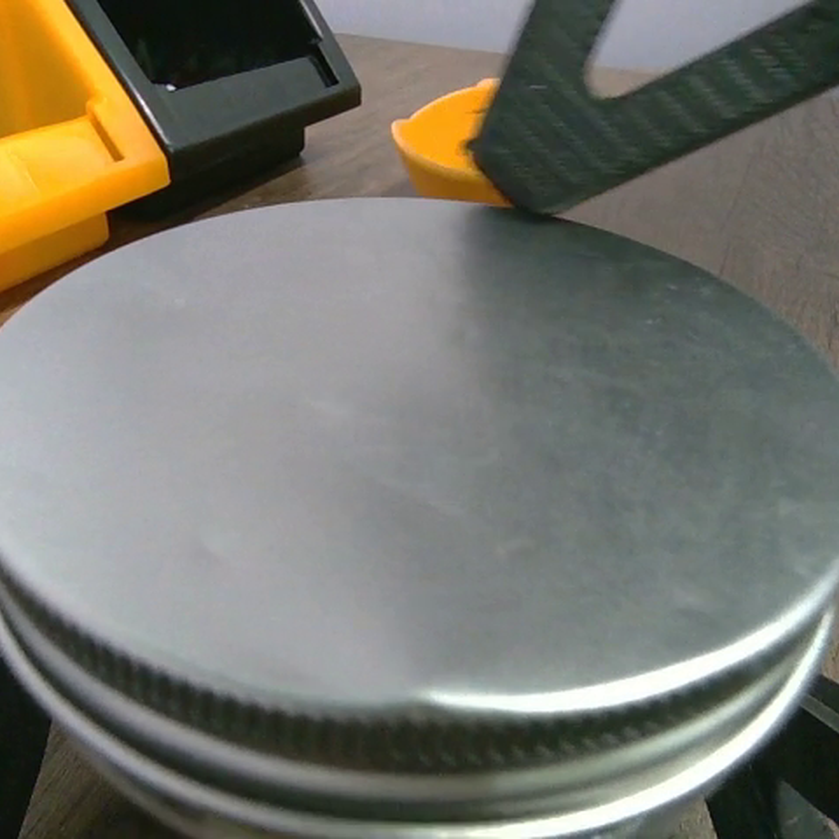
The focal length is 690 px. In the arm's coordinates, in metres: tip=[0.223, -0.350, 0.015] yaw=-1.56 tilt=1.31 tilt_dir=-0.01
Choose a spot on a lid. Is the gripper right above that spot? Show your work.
Lid: at (331, 467)
Where the gripper would land: (364, 674)
Offset right in the image ≈ -0.006 m
Offset up in the image ≈ -0.010 m, after correcting for the viewing angle (in raw pixels, the point is above the landing spot)
Image right, in the arm's axes = (cos(yaw), sin(yaw)) = (cos(-1.56), sin(-1.56)) = (0.011, -1.000)
Image up, in the arm's axes = (-sin(yaw), cos(yaw)) = (1.000, 0.011)
Move = offset right * image right + offset up * image up = -0.006 * (0.011, -1.000) + (-0.010) * (1.000, 0.011) = (-0.010, 0.006) m
New position = tip + move = (0.223, -0.350) + (-0.010, 0.006) = (0.213, -0.344) m
Distance to move = sqrt((-0.010)^2 + 0.006^2) = 0.012 m
Lined up (within 0.02 m)? 0.012 < 0.02, so yes
